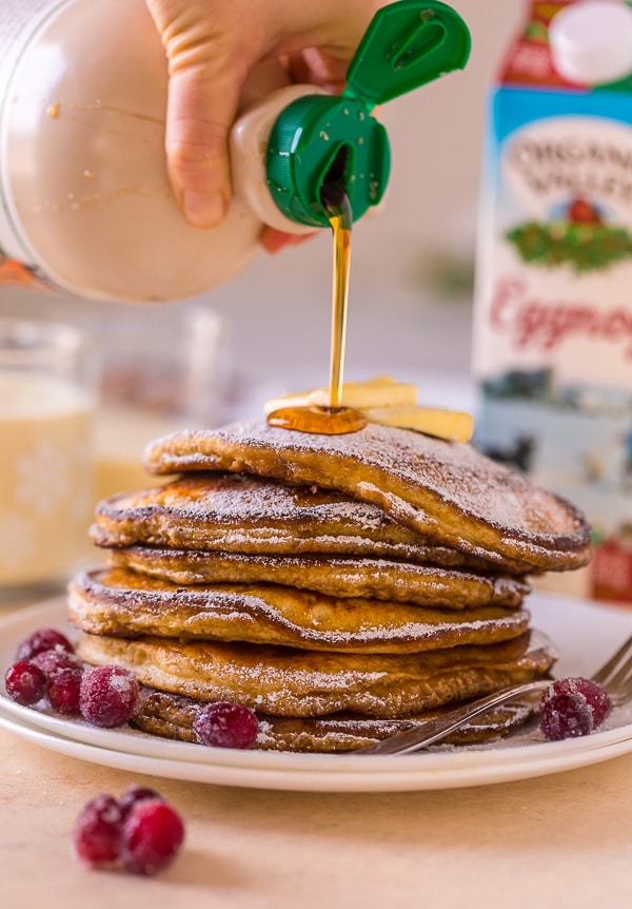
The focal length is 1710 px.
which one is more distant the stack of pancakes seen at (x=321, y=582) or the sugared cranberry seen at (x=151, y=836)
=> I think the stack of pancakes.
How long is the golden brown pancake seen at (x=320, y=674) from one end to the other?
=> About 12.5 centimetres.
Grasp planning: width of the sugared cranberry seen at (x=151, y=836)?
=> It's about 1.7 centimetres across.
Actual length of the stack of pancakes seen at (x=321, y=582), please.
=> 13.9 centimetres, roughly.
